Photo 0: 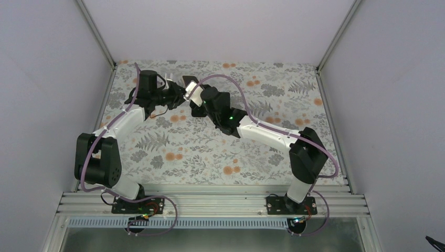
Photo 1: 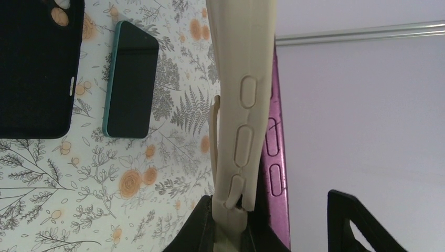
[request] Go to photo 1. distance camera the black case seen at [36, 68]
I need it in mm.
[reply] 201 millimetres
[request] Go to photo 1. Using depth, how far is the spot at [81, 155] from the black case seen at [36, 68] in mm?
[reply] 98 millimetres
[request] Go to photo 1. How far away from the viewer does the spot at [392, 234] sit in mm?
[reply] 651 millimetres
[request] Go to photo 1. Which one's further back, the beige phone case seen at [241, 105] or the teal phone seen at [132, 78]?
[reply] the teal phone
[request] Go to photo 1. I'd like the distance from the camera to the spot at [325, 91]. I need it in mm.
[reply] 742 millimetres
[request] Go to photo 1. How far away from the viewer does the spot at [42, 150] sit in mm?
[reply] 214 millimetres
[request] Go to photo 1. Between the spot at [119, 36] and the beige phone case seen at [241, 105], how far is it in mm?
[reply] 275 millimetres
